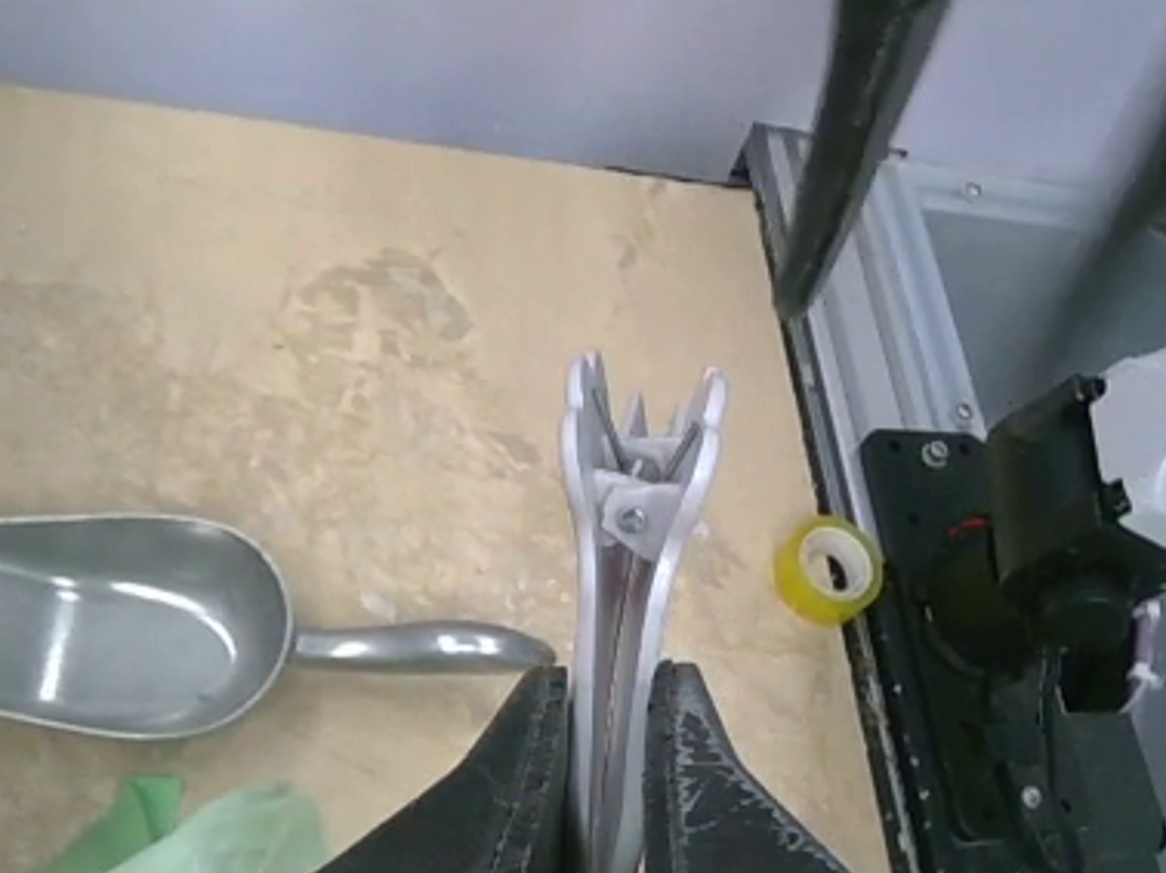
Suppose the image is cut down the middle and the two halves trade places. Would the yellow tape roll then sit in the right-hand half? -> no
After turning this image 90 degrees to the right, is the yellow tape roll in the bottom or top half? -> bottom
